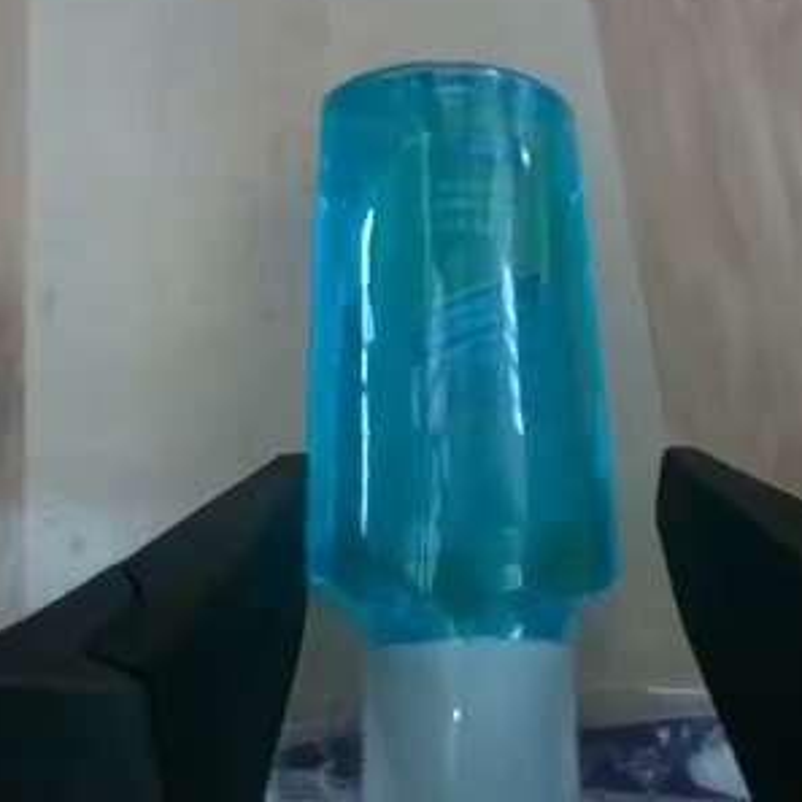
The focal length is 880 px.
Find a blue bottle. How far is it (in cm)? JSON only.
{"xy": [460, 487], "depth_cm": 9.1}
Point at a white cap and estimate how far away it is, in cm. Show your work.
Position in the image: (468, 698)
Edge pixels: (365, 720), (573, 720)
Apparent span = 573 - 365 = 208 px
Physical span ≈ 2.2 cm
Depth = focal length · physical span / apparent span = 880 · 2.2 / 208 = 9.3 cm
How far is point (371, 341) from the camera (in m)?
0.098
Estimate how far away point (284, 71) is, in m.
0.132
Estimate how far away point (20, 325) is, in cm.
11.9
